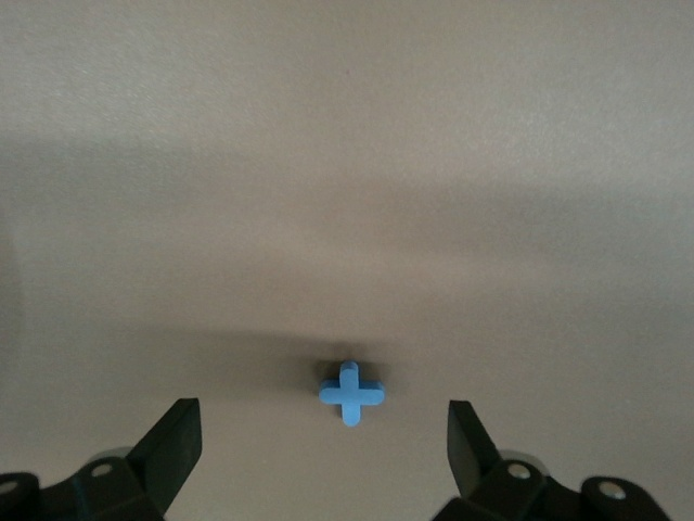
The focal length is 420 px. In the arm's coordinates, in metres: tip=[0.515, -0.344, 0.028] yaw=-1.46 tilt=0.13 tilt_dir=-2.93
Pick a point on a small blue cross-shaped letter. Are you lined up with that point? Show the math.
Small blue cross-shaped letter: pixel (349, 393)
Going straight down, the gripper lands at: (327, 388)
Gap right in the picture: about 0.010 m
Gap up in the picture: about -0.003 m
Picture right, in the arm's axes = (cos(yaw), sin(yaw)) = (cos(-1.46), sin(-1.46)) = (0.111, -0.994)
Picture up, in the arm's axes = (-sin(yaw), cos(yaw)) = (0.994, 0.111)
Move = gap right * picture right + gap up * picture up = 0.010 * (0.111, -0.994) + (-0.003) * (0.994, 0.111) = (-0.002, -0.010) m
Goal = tip + move = (0.515, -0.344) + (-0.002, -0.010) = (0.513, -0.354) m
Distance to move = sqrt((-0.002)^2 + (-0.010)^2) = 0.010 m
Lined up (within 0.02 m)? 0.010 < 0.02, so yes
